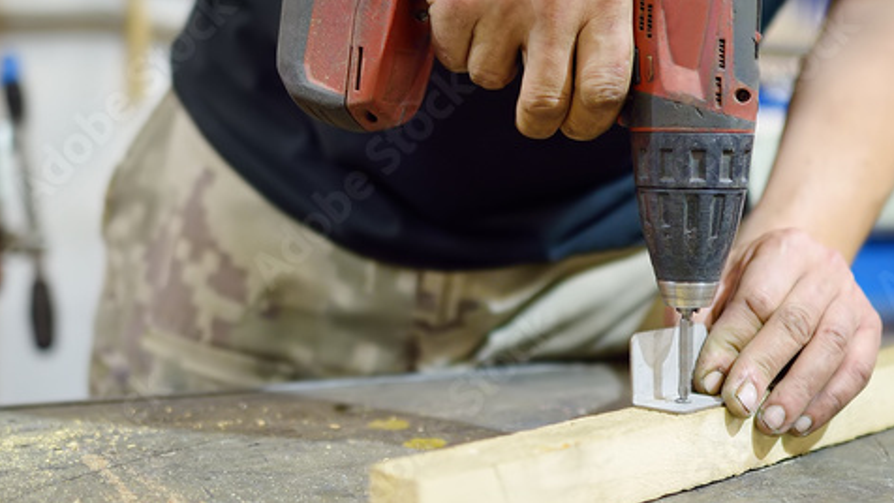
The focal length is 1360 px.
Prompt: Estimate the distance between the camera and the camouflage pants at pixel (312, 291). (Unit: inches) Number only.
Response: 34.3

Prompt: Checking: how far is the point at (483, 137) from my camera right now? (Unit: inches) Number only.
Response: 32.1

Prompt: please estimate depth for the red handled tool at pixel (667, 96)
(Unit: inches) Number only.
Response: 24.2

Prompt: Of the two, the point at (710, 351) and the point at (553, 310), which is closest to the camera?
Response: point at (710, 351)

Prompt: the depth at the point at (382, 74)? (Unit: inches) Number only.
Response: 23.7

